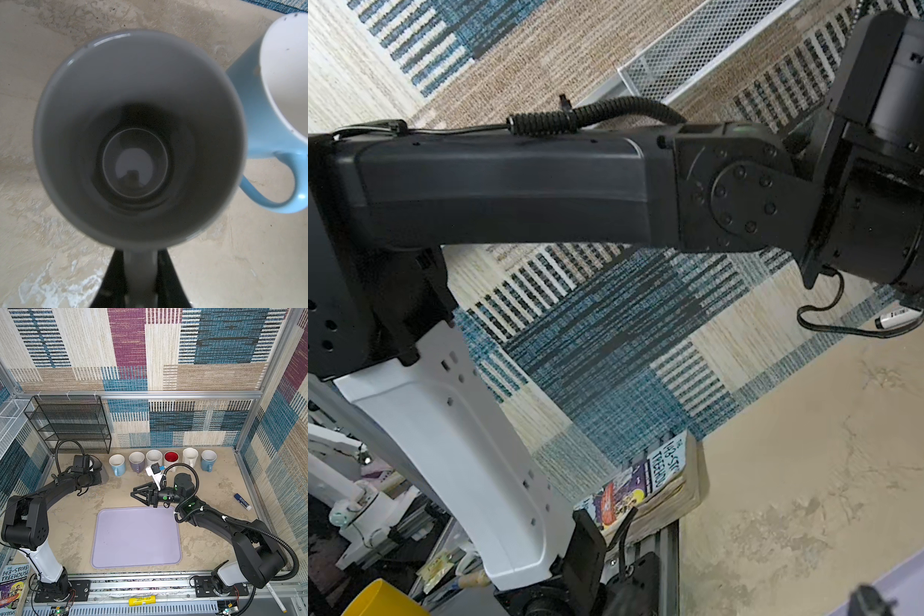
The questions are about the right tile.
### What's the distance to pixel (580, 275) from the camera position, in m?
Its depth is about 0.707 meters.

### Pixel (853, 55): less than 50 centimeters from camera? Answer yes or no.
Yes

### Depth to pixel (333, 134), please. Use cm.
Looks like 31.3 centimeters.

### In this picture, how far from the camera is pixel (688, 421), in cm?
Looks like 76.2 centimeters.

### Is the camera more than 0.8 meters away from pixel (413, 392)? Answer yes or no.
No

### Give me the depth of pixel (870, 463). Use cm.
I'd estimate 42.4 centimeters.

